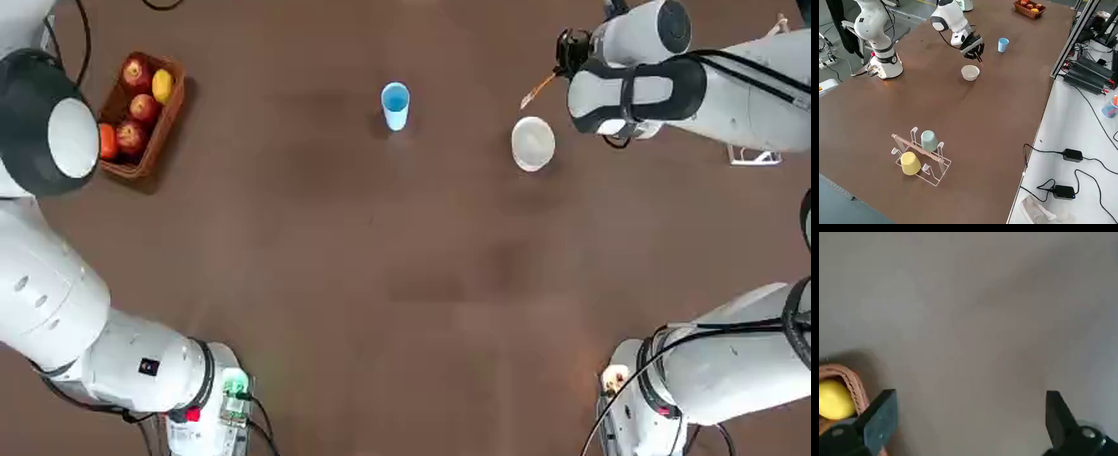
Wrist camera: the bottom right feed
(1) Estimate how far the fruit basket located at (854, 381) sits to the left or right of the gripper tips.
Solution: Left: 22.6 cm.
(2) How far must the jaws travel forward to reach the level of the fruit basket located at (854, 381)?
Solution: About 26.5 cm.
